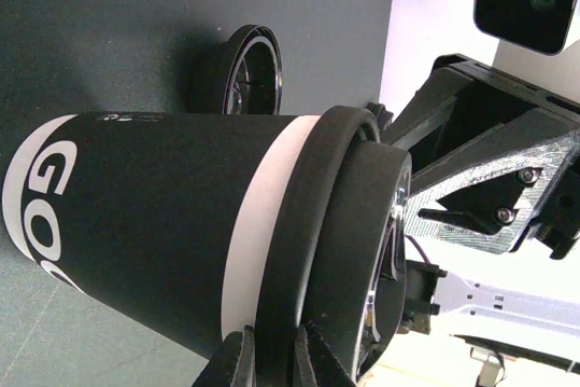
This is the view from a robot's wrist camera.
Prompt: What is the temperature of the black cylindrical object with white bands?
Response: The temperature of the object cannot be determined from the photo.

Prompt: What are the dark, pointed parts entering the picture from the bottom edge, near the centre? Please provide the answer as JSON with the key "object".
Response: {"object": "gripper fingers"}

Prompt: Under 1.8cm from my fingertips to the point at column 151, row 226?
Response: no

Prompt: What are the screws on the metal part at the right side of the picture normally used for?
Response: Screws are normally used to fasten parts together.

